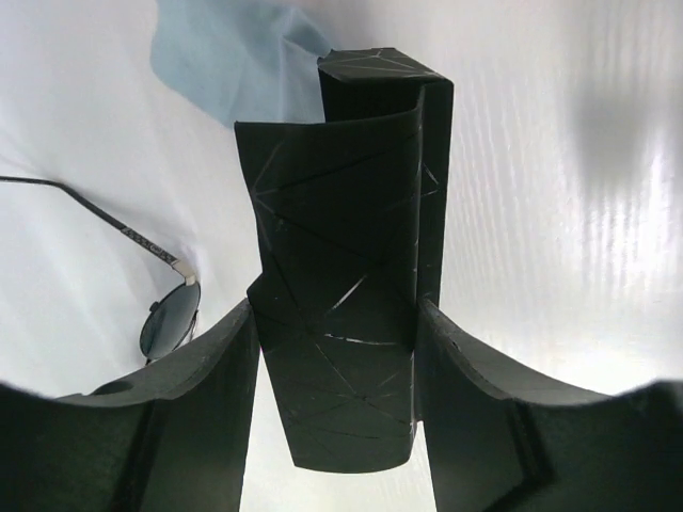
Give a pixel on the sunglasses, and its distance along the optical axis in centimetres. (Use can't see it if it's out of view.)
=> (171, 320), 25.7 cm
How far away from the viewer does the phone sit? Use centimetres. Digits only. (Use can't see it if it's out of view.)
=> can't see it
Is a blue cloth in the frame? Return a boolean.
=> true
